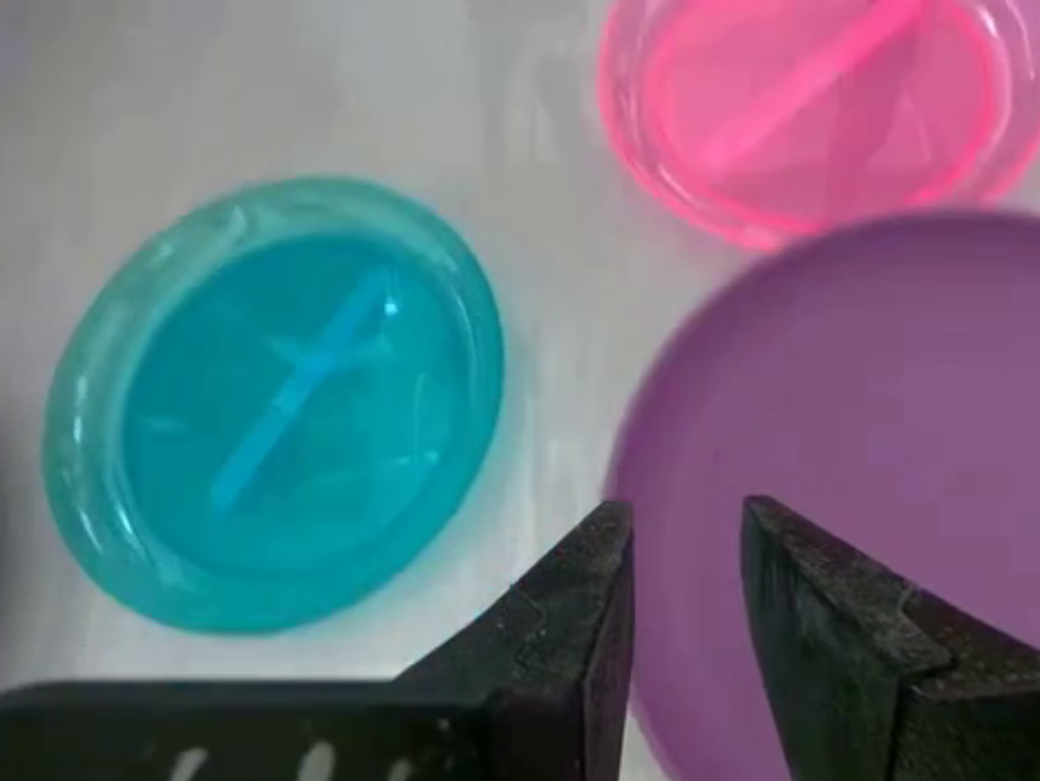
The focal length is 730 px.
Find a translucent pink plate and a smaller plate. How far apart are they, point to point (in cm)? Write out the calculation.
Translucent pink plate: at (808, 113), depth: about 26.1 cm
Smaller plate: at (276, 388), depth: about 24.8 cm
Offset across the image: about 21.1 cm
Depth offset = 26.1 - 24.8 = 1.3 cm
Total distance = sqrt(offset across the image^2 + depth offset^2) = sqrt(21.1^2 + 1.3^2) = 21.1 cm
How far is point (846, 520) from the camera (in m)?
0.21
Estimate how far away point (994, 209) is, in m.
0.21
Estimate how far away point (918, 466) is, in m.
0.21
